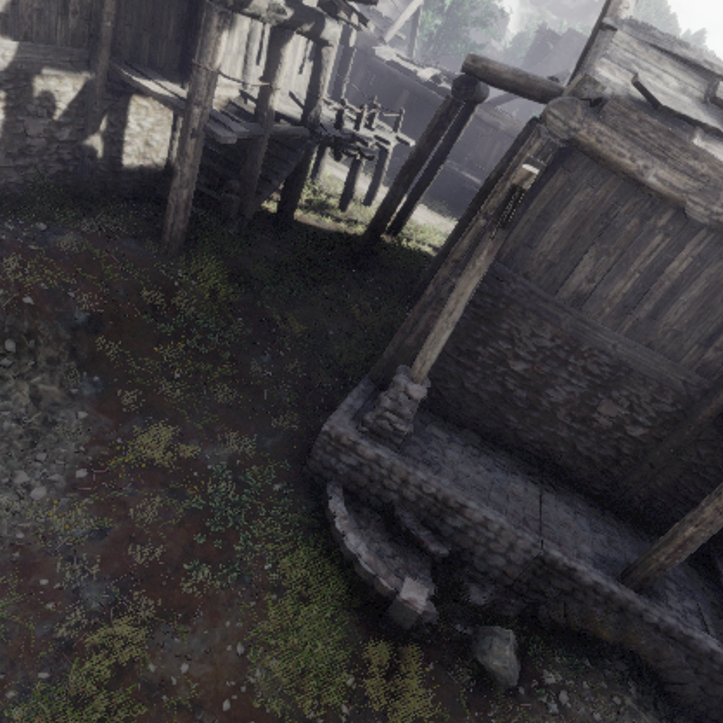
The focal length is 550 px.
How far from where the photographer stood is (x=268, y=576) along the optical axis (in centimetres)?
789

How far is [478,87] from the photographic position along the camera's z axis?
13.7m

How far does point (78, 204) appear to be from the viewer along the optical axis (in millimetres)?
11158

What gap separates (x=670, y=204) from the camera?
8.85m

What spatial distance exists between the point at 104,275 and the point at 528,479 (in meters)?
8.65

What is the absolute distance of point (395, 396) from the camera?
8963 millimetres

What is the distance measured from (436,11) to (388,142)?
1048 inches

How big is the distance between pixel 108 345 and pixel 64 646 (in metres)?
4.87

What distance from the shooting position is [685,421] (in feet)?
32.4

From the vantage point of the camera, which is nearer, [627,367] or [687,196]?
[687,196]

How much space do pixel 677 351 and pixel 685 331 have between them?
0.38 metres

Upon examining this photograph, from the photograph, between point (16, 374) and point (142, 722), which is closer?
point (142, 722)

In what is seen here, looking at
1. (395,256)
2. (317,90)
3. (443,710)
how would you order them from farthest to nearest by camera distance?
1. (395,256)
2. (317,90)
3. (443,710)

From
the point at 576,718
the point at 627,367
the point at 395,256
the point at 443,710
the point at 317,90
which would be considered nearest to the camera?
the point at 443,710

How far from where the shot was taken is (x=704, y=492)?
33.6ft

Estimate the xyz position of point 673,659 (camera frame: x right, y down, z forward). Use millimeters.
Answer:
(4931, 4740, 8426)

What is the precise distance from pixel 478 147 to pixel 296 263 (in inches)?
766

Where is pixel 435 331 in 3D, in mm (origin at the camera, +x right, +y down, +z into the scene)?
(1120, -424, 8556)

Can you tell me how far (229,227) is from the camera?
1280cm

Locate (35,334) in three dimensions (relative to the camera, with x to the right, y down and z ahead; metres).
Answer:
(-5.21, -0.39, 8.84)

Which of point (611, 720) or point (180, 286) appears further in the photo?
point (180, 286)

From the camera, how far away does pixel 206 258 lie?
36.8 feet

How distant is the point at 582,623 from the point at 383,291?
9535 mm
